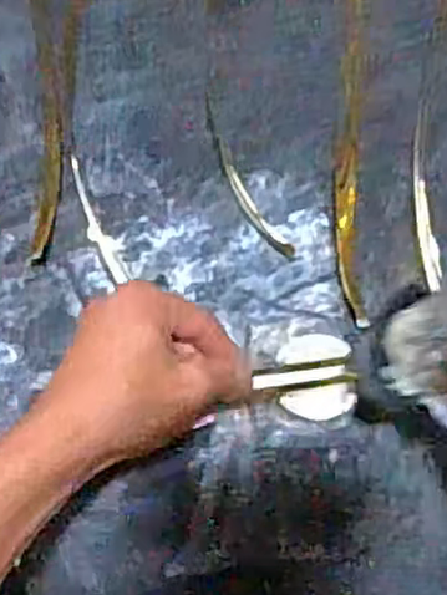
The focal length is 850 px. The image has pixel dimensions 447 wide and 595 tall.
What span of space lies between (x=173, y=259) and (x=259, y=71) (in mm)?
135

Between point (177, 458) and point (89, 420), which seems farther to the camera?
point (177, 458)

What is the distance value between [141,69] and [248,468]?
0.868 feet

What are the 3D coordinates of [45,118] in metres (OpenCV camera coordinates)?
(-0.115, -0.115, 0.543)

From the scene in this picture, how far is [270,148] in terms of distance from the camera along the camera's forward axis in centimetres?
54.8

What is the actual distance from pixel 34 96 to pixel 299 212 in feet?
0.607

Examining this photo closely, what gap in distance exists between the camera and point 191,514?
0.522 meters

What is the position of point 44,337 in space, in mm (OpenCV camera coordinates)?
(-112, 25, 518)

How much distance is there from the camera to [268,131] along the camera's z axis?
1.810 ft

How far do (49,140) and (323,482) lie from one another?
0.900 feet

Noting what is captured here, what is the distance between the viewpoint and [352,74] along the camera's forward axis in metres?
0.558

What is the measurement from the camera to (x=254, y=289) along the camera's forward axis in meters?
0.533

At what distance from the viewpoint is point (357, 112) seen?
21.95 inches

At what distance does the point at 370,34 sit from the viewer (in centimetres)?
56.0

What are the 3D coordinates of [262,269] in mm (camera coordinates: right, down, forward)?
(22, -17, 533)

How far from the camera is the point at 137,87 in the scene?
1.818 feet

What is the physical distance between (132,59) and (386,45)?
0.521 feet

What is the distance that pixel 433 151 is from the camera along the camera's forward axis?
1.813 feet

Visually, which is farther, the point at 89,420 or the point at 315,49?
the point at 315,49

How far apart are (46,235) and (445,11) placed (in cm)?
28.1

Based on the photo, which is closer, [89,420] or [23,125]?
[89,420]
